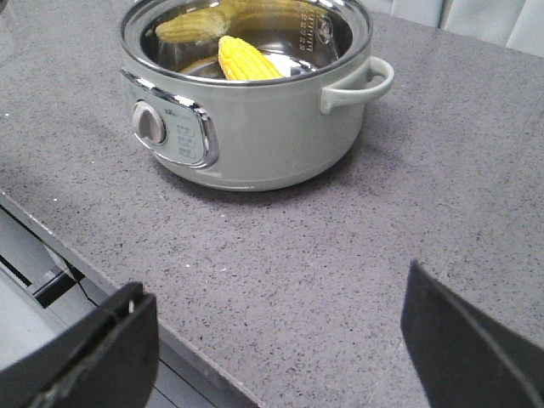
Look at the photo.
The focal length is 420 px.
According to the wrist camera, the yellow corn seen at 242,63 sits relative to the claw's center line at 5 cm up.
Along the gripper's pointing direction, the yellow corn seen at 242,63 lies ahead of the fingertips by 35 cm.
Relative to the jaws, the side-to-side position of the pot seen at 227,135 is 4 cm left.
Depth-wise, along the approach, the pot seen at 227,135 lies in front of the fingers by 25 cm.
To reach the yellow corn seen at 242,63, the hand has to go left.
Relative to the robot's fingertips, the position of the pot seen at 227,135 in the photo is higher.
